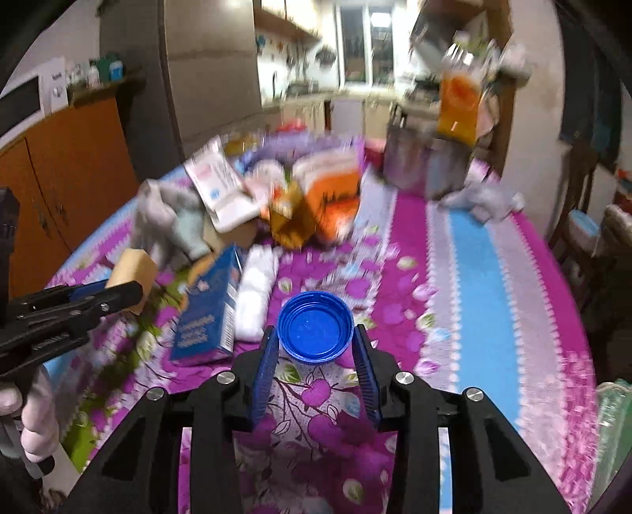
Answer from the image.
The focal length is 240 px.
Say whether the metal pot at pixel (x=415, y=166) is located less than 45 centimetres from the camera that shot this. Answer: Yes.
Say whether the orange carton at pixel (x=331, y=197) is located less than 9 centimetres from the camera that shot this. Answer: No.
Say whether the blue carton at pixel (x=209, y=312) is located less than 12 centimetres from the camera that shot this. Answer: No.
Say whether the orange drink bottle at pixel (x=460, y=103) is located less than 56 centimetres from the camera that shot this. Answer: Yes.
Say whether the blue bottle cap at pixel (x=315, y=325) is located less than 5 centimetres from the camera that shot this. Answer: No.
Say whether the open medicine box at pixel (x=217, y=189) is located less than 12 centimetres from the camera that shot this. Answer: No.
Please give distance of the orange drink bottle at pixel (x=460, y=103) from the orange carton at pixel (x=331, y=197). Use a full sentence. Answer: The 3D distance between the orange drink bottle at pixel (x=460, y=103) and the orange carton at pixel (x=331, y=197) comes to 33.9 centimetres.
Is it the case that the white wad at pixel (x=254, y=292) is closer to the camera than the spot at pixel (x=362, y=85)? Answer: Yes.
